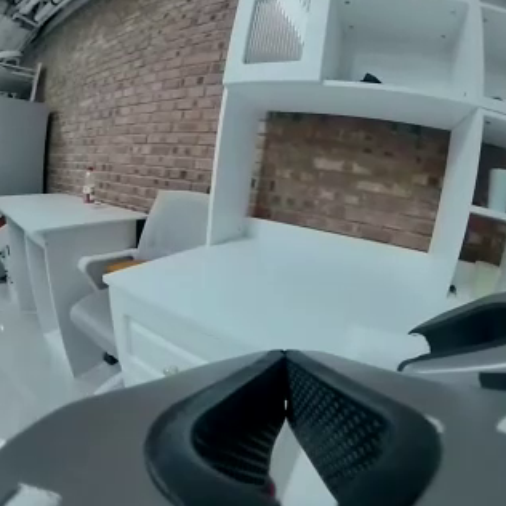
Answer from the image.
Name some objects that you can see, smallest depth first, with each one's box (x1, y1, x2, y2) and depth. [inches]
- white side desk: [104, 219, 458, 386]; 21.3 in
- white office chair: [70, 191, 210, 359]; 42.5 in

